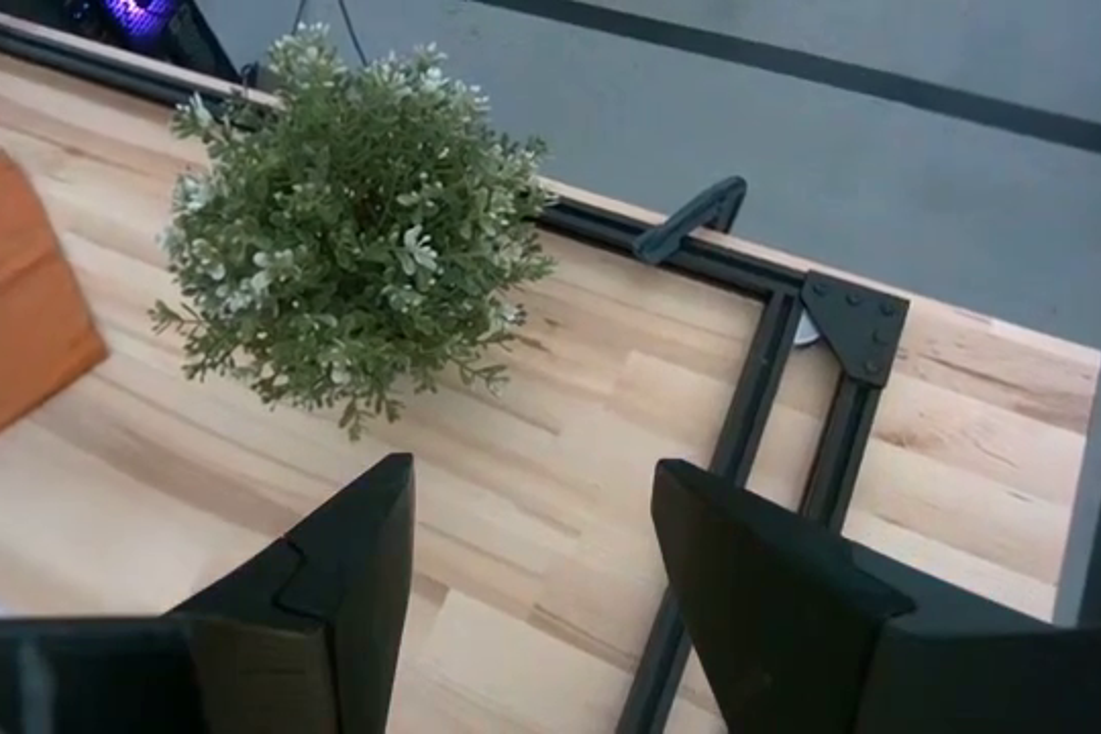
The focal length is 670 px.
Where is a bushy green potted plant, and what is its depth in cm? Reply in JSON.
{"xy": [349, 225], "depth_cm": 27.6}
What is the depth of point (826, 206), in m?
1.37
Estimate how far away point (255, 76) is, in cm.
145.2
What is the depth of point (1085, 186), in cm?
132.0
